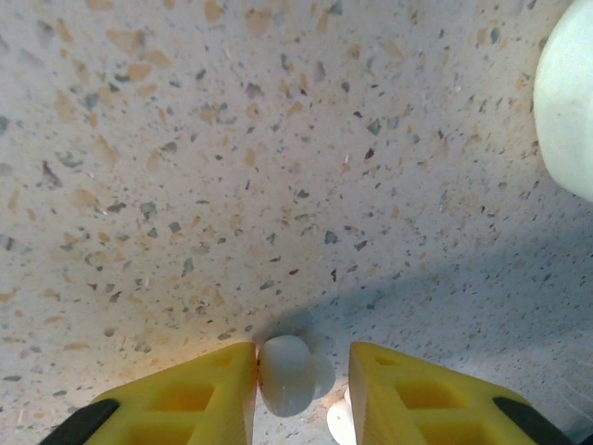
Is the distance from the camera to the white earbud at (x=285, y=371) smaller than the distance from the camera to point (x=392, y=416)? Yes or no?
No
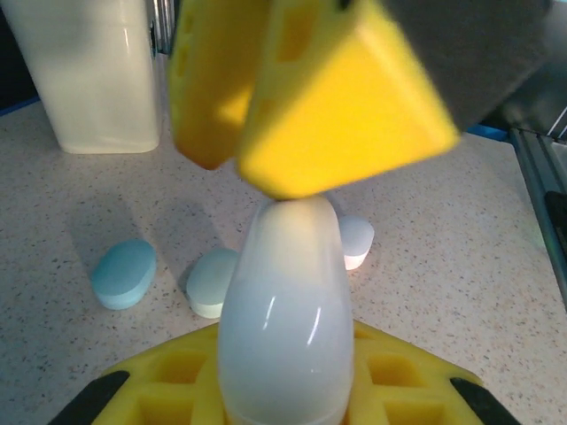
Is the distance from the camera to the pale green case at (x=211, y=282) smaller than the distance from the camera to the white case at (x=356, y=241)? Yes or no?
Yes
